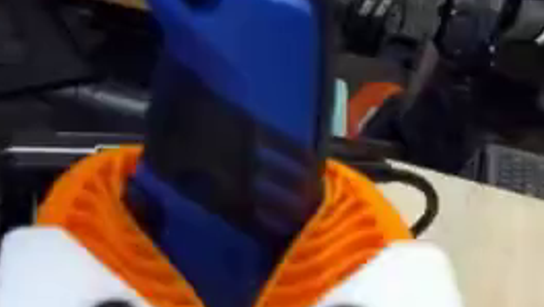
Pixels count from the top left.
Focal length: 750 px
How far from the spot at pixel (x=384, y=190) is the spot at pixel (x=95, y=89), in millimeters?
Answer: roughly 704 mm
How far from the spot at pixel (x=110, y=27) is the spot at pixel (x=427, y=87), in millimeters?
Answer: roughly 626 mm
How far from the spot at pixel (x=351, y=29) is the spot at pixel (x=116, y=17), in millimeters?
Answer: roughly 1177 mm
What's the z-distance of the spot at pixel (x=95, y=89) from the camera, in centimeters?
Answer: The camera is 136.3 cm from the spot at pixel (x=95, y=89).
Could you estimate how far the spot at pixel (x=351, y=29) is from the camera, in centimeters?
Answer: About 242.7 cm.
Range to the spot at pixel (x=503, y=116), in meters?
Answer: It's about 2.013 m away.
